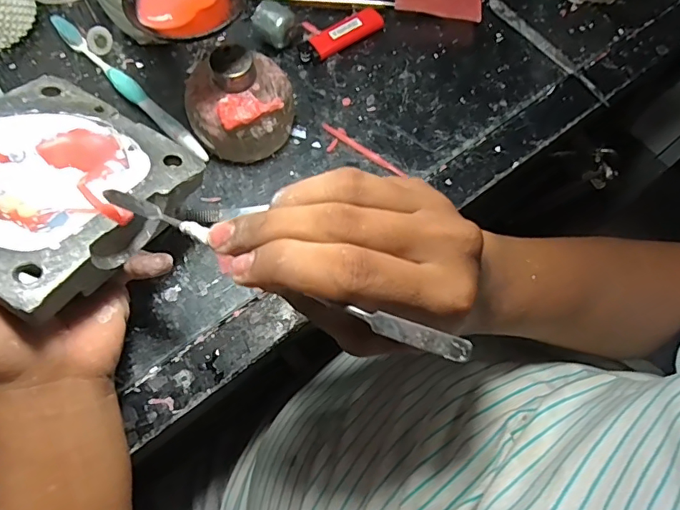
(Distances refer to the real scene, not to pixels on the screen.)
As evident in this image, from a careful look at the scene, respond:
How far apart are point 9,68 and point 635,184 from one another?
687 millimetres

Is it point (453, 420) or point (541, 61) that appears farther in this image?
point (541, 61)

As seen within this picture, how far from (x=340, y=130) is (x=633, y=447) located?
0.278 meters

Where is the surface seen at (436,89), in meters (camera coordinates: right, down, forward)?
(0.079, -0.136, 0.397)

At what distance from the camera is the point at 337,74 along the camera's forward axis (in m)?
0.401

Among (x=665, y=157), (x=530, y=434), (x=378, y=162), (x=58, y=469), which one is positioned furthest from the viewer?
(x=665, y=157)

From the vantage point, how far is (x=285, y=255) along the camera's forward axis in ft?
0.576

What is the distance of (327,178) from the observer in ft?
0.632

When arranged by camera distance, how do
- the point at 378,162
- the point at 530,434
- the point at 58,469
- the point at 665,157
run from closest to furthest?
the point at 58,469, the point at 530,434, the point at 378,162, the point at 665,157

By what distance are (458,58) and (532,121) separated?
83mm

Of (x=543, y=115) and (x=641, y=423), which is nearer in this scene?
(x=641, y=423)

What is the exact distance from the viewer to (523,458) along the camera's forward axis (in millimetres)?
267

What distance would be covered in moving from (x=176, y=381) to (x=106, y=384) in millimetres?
51

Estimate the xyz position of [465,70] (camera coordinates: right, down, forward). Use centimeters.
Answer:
(10.6, -15.5, 40.5)

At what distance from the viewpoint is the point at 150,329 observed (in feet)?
1.032

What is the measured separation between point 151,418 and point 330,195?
19.9cm

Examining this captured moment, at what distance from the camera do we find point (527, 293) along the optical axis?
0.278 metres

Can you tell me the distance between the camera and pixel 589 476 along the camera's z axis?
0.238m

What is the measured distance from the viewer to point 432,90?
39.6 cm

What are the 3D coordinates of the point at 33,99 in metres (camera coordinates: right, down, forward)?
(-0.178, -0.091, 0.279)

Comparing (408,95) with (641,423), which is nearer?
(641,423)

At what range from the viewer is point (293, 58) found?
40.5cm

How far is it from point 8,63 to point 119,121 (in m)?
0.186
